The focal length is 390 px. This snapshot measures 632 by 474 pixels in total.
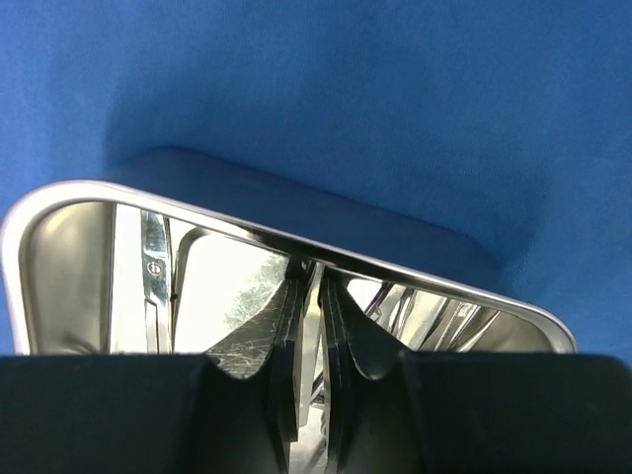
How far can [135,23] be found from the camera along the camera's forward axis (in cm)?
10.5

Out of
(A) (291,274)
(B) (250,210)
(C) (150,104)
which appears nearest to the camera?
(B) (250,210)

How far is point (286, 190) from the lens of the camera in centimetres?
11.7

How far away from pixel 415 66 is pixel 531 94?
3.4 cm

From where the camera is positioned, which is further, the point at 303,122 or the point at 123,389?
the point at 303,122

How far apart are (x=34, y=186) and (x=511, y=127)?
0.515ft

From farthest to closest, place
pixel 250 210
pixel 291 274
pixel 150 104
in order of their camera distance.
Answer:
pixel 291 274 → pixel 150 104 → pixel 250 210

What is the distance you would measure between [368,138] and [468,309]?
7.3 cm

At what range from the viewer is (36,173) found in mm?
130

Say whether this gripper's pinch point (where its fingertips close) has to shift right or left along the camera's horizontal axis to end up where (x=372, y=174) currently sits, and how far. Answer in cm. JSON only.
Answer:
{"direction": "right", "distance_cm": 2.2}

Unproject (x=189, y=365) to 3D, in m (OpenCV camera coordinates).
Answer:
(-0.010, 0.011, 0.032)

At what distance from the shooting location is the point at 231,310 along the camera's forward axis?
15.7cm

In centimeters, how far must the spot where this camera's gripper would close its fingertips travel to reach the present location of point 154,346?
7.6

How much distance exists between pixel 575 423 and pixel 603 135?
11.7cm

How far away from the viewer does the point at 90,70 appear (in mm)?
112

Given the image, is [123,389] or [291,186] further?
[291,186]

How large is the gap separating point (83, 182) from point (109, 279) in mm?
73

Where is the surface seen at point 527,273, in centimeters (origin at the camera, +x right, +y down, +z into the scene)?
(7.8, 1.4, 14.0)

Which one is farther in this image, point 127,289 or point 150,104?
point 127,289

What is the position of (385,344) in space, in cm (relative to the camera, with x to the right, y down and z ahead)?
(1.5, 2.3, 8.3)

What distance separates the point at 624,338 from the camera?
15.4 cm

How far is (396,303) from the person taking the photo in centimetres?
14.8

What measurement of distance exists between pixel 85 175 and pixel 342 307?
9.6cm

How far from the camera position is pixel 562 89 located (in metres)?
0.11

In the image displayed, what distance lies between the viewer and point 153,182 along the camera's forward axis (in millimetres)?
91

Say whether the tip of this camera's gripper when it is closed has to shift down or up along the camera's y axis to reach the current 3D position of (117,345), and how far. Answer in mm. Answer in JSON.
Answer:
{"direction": "down", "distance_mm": 30}

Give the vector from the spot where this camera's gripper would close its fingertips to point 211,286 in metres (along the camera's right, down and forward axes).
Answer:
(-0.037, 0.001, 0.001)
